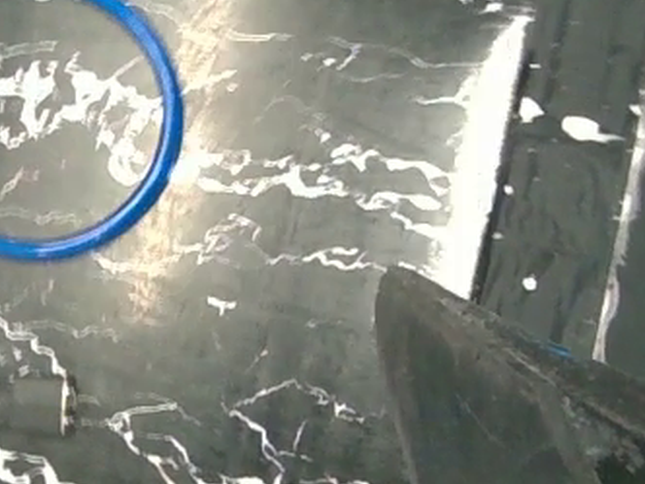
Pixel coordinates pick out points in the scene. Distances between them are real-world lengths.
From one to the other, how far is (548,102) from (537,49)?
31 mm

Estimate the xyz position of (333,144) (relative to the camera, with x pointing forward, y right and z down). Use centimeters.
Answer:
(49.2, 0.5, -5.6)

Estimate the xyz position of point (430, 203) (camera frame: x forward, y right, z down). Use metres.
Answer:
(0.493, 0.058, -0.022)

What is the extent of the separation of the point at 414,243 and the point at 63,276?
0.202 m

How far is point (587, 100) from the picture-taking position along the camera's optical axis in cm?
50.1

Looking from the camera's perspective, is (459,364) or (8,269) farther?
(8,269)

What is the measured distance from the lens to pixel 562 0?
50.4 cm

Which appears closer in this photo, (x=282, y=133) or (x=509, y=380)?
(x=509, y=380)

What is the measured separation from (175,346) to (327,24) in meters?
0.207

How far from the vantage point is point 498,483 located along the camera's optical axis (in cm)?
10.8

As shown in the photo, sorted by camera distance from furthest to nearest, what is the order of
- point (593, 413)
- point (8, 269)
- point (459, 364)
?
1. point (8, 269)
2. point (459, 364)
3. point (593, 413)

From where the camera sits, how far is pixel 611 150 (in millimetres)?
500

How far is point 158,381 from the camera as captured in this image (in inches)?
18.84

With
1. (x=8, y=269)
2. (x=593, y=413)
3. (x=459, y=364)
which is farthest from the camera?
(x=8, y=269)

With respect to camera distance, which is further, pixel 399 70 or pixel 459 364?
pixel 399 70

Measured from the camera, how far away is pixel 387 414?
48.5cm

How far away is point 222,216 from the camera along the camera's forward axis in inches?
19.14

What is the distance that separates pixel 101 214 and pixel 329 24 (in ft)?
0.570

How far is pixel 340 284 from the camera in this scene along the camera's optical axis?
0.488m

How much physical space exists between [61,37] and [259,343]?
0.217 meters

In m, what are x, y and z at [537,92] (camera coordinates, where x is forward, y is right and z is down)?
(0.500, 0.117, -0.084)

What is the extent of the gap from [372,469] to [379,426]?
2.3 cm

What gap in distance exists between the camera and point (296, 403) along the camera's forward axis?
48.2 centimetres
